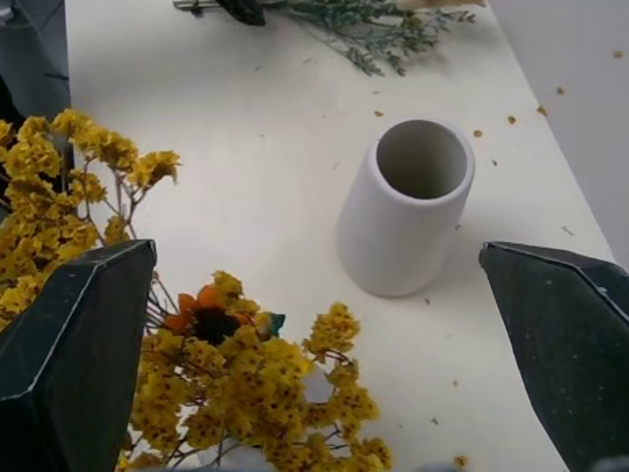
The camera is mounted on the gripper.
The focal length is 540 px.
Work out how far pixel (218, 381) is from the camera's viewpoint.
18.3cm
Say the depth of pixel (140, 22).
48.1cm
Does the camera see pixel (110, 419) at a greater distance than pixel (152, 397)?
no
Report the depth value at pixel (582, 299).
7.7cm
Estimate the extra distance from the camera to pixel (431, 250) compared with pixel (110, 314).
25.7cm
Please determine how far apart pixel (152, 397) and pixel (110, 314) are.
10.5cm
